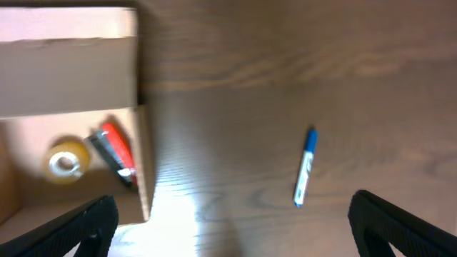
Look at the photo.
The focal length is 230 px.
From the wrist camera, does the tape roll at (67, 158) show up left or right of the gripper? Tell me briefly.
Should be left.

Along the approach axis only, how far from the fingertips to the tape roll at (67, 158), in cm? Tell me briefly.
21.0 cm in the pointing direction.

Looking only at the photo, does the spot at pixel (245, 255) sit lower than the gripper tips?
Yes.

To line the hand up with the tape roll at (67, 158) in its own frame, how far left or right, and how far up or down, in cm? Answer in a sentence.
It's 23.1 cm to the left and 10.7 cm down.

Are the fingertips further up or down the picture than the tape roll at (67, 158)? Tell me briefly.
The fingertips are further down in the picture.

